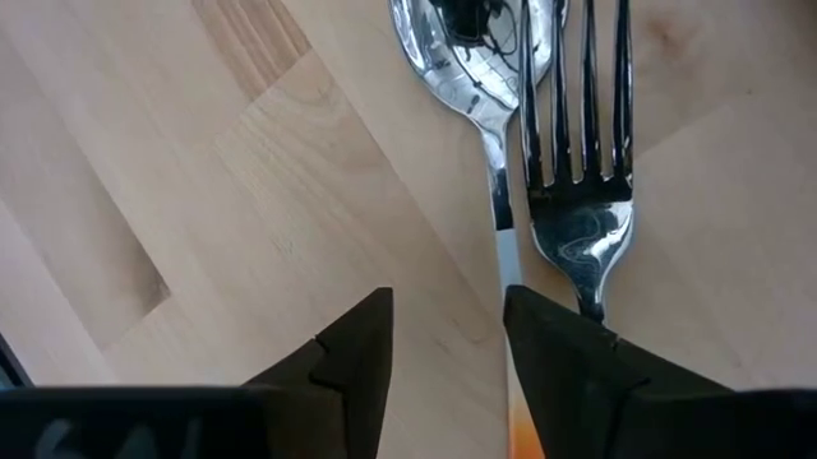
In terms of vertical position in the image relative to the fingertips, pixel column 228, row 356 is further down.
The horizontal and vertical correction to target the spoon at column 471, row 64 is 0.4 cm right and 5.9 cm up.
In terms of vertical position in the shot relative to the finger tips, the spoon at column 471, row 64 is further up.
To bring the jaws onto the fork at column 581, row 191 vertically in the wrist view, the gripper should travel 2.9 cm up.
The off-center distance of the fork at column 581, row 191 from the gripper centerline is 3.1 cm right.
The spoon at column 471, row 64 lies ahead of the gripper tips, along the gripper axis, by 1.4 cm.
